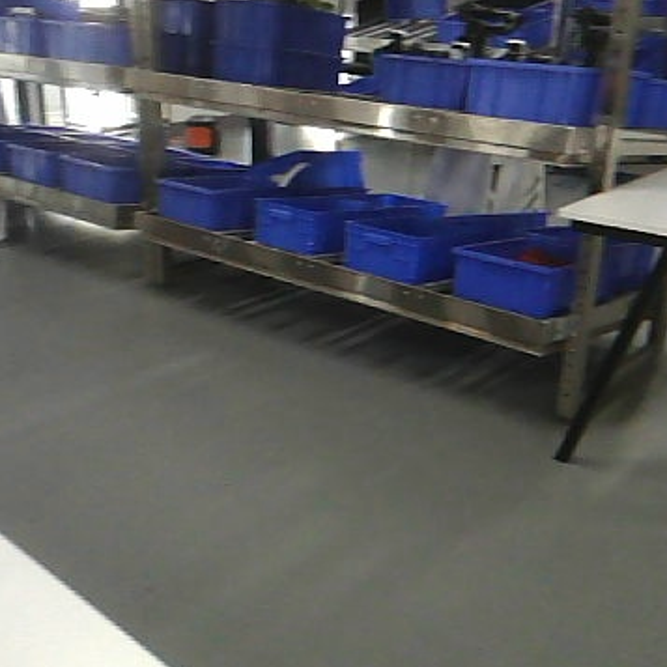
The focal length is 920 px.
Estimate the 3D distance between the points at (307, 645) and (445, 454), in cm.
85.5
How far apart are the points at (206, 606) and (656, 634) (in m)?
0.973
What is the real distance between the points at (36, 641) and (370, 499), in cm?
164.6
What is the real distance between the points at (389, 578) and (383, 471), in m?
0.487
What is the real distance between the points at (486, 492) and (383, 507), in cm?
27.7
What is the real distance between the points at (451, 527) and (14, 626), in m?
1.616
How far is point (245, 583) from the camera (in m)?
2.147
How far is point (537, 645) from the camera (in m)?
1.959
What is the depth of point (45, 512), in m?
1.048
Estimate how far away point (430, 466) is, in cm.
265.8
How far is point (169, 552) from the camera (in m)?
2.201
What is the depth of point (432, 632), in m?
1.992
